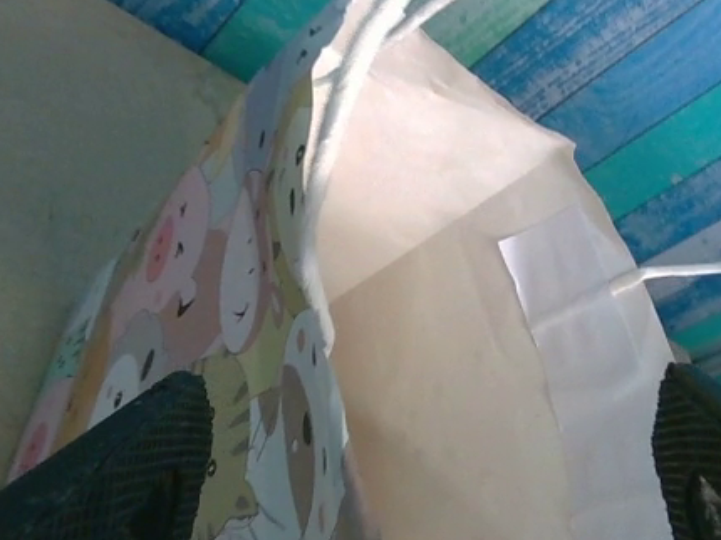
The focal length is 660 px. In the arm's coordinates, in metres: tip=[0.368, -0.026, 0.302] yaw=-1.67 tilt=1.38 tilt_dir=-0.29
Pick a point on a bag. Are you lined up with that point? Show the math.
Bag: pixel (445, 326)
Where the gripper would land, going straight down: below the picture
Error right in the picture: about 0.122 m
Error up in the picture: about 0.129 m
Picture right, in the arm's axes = (cos(yaw), sin(yaw)) = (cos(-1.67), sin(-1.67)) = (-0.099, -0.995)
Picture up, in the arm's axes = (-sin(yaw), cos(yaw)) = (0.995, -0.099)
Move = error right * picture right + error up * picture up = 0.122 * (-0.099, -0.995) + 0.129 * (0.995, -0.099) = (0.116, -0.134) m
Target = tip + move = (0.368, -0.026) + (0.116, -0.134) = (0.484, -0.160) m
Distance to move = sqrt(0.116^2 + (-0.134)^2) = 0.177 m
Lined up (within 0.02 m)? 0.177 >= 0.02, so no
